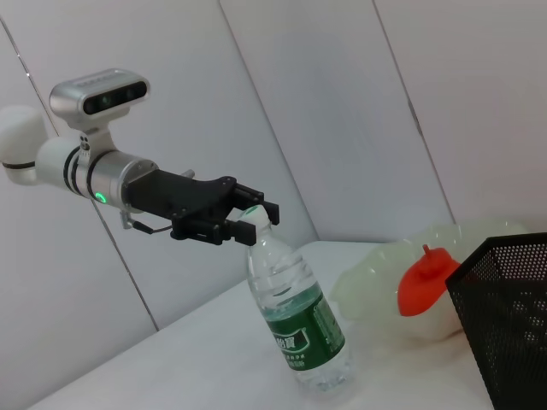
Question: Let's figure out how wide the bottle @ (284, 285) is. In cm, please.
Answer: roughly 5.9 centimetres

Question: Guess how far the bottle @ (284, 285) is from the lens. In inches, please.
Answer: roughly 18.0 inches

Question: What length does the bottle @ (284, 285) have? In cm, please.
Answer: roughly 18.1 centimetres

